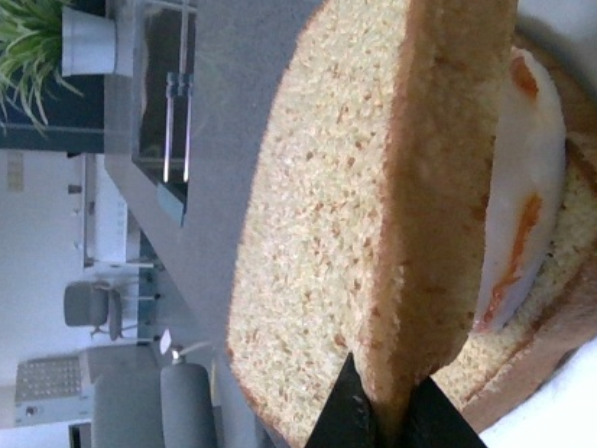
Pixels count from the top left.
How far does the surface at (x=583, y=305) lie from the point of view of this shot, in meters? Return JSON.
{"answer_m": 0.142}
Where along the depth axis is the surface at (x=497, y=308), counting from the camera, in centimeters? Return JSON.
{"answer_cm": 15.9}
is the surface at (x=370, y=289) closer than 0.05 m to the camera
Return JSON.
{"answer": false}
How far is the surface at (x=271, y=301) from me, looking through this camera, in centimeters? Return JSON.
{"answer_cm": 16.9}
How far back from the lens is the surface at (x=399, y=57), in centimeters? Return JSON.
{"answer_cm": 8.7}
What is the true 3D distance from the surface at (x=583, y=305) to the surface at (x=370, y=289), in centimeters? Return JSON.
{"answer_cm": 8.6}
